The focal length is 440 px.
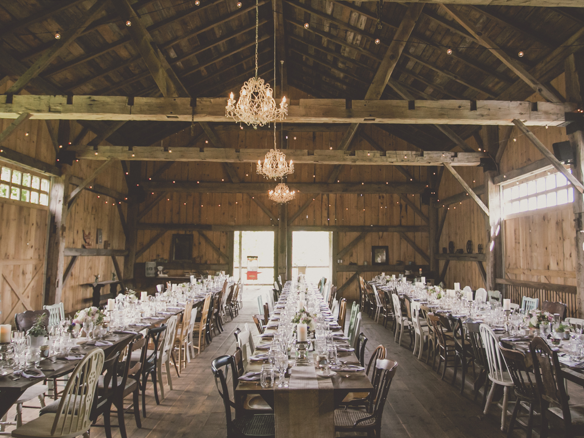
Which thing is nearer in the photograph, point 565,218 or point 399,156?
point 565,218

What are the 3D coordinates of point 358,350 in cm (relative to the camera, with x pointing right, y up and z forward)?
(63, -124, 413)

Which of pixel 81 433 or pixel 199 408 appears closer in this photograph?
pixel 81 433

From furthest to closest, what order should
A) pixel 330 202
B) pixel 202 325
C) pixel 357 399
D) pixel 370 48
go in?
pixel 330 202
pixel 370 48
pixel 202 325
pixel 357 399

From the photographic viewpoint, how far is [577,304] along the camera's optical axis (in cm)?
750

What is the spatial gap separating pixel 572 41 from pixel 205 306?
24.7ft

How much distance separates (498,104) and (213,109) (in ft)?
16.0

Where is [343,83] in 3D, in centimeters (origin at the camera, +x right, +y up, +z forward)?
(159, 415, 1330)

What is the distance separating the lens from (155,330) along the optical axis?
16.3ft

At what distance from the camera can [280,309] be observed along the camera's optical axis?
721 centimetres

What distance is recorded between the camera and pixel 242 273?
17.7 m

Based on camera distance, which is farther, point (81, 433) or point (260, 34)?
point (260, 34)

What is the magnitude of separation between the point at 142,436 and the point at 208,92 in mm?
11558

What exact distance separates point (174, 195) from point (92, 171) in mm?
3604

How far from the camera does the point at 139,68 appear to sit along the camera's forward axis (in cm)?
1066

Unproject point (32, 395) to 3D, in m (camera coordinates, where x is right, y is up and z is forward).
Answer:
(-2.90, -1.98, 5.06)

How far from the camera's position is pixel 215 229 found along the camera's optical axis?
15.4m

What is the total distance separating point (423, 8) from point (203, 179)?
10208 mm

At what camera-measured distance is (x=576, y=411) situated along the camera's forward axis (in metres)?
3.45

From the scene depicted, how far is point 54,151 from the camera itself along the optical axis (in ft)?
34.6

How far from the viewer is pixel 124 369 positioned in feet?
13.8

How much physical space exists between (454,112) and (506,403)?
194 inches

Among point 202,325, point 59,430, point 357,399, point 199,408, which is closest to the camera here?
point 59,430
